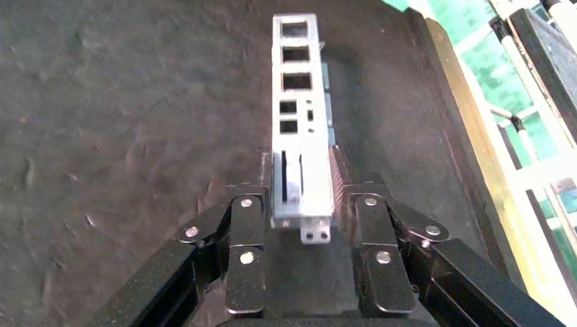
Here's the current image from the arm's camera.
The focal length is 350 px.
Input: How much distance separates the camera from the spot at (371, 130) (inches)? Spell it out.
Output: ten inches
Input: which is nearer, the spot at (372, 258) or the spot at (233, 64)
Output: the spot at (372, 258)
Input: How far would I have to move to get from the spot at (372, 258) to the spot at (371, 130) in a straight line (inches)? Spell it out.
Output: seven inches
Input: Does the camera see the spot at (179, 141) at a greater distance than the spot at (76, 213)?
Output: yes
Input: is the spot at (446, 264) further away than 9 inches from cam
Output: no
